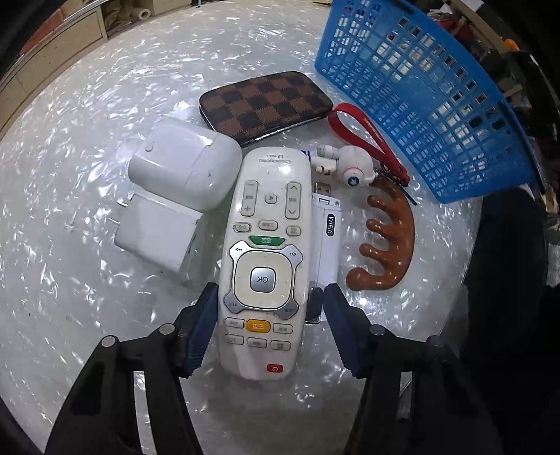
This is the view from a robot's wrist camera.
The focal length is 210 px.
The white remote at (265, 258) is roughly 4.4 cm across.
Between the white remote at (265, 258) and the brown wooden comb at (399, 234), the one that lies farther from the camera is the brown wooden comb.
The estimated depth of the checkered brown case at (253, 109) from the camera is 14.0 cm.
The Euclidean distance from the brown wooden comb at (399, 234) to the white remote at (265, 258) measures 11.0 cm.
